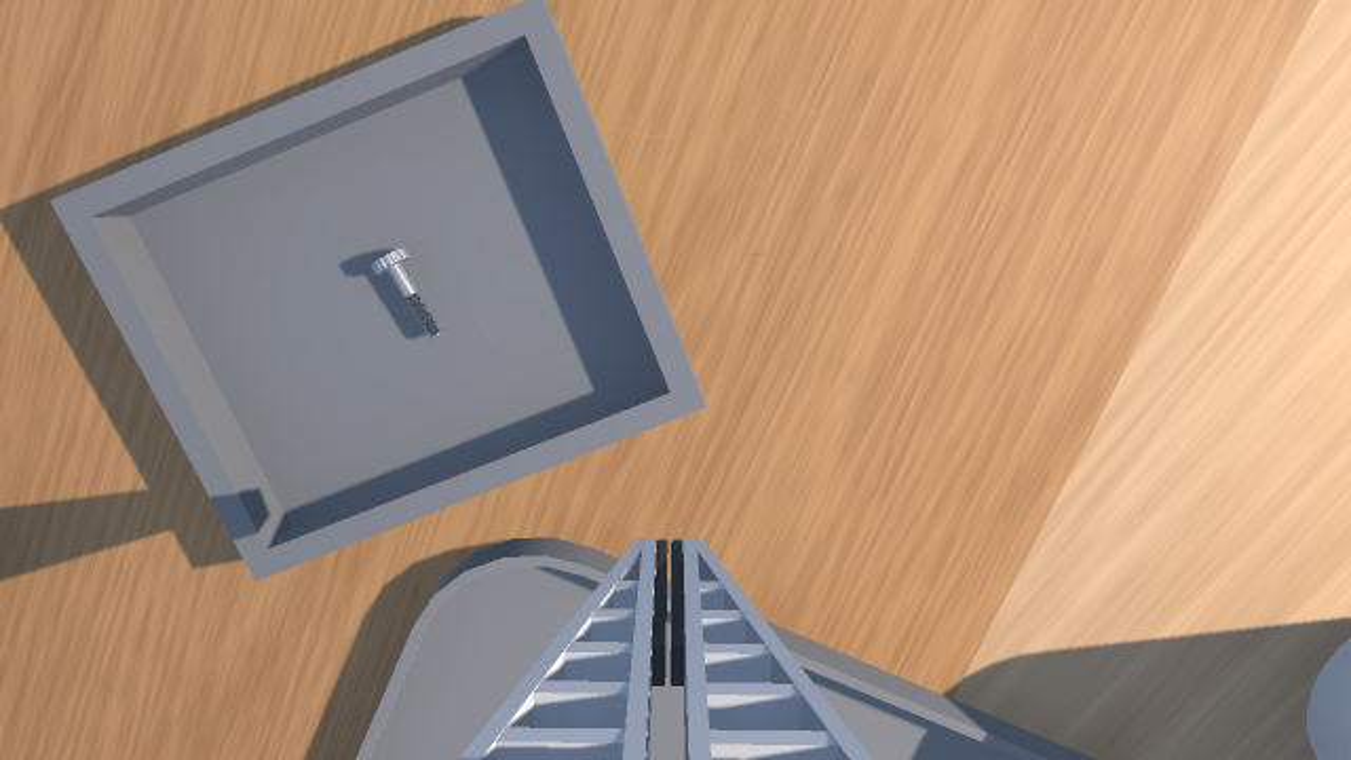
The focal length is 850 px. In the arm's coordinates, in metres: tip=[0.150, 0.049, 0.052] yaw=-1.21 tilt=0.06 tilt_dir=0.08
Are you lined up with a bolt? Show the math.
Bolt: at (406, 286)
Spot straight below the gripper: (665, 425)
Gap right in the image: about -0.067 m
Gap up in the image: about 0.039 m
Image right, in the arm's axes = (cos(yaw), sin(yaw)) = (cos(-1.21), sin(-1.21)) = (0.353, -0.936)
Image up, in the arm's axes = (-sin(yaw), cos(yaw)) = (0.936, 0.353)
Move = gap right * image right + gap up * image up = -0.067 * (0.353, -0.936) + 0.039 * (0.936, 0.353) = (0.013, 0.076) m
New position = tip + move = (0.150, 0.049) + (0.013, 0.076) = (0.163, 0.125) m
Distance to move = sqrt(0.013^2 + 0.076^2) = 0.077 m
Lined up (within 0.02 m)? 0.077 >= 0.02, so no
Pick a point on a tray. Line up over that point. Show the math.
Tray: at (334, 340)
Spot straight below the gripper: (665, 425)
Gap right in the image: about -0.089 m
Gap up in the image: about 0.024 m
Image right, in the arm's axes = (cos(yaw), sin(yaw)) = (cos(-1.21), sin(-1.21)) = (0.353, -0.936)
Image up, in the arm's axes = (-sin(yaw), cos(yaw)) = (0.936, 0.353)
Move = gap right * image right + gap up * image up = -0.089 * (0.353, -0.936) + 0.024 * (0.936, 0.353) = (-0.009, 0.092) m
New position = tip + move = (0.150, 0.049) + (-0.009, 0.092) = (0.141, 0.141) m
Distance to move = sqrt((-0.009)^2 + 0.092^2) = 0.092 m
Lined up to begin with (within 0.02 m)? 0.092 >= 0.02, so no
